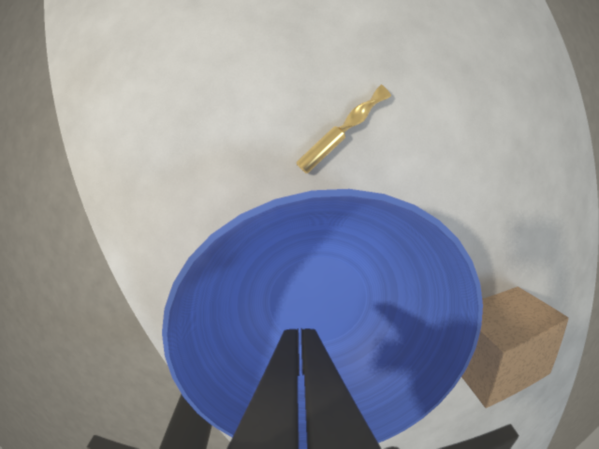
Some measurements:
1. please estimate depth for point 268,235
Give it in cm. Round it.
around 17 cm
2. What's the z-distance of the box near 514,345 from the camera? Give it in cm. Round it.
around 15 cm
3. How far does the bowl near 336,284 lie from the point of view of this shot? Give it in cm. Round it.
around 20 cm
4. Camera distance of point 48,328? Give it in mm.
around 906 mm
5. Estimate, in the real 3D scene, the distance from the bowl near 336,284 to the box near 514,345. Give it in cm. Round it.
around 14 cm
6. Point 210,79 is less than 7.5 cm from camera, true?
no
